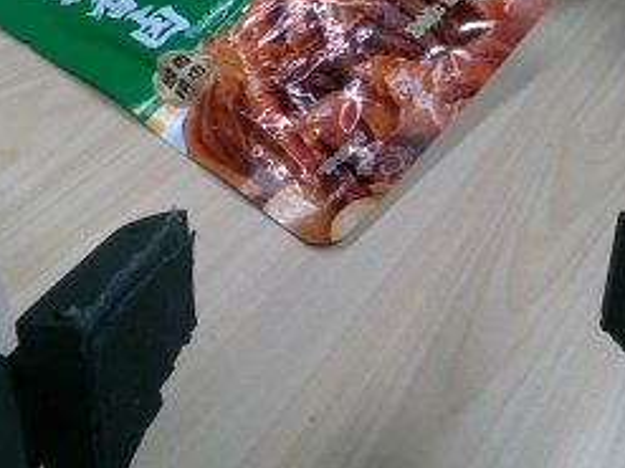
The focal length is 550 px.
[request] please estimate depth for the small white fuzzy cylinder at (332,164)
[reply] I can't spot any small white fuzzy cylinder.
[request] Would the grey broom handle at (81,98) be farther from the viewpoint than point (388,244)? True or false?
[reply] I don't see any grey broom handle in this image.
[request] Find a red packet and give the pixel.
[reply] (347,69)
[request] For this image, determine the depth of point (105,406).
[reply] 6.9 cm
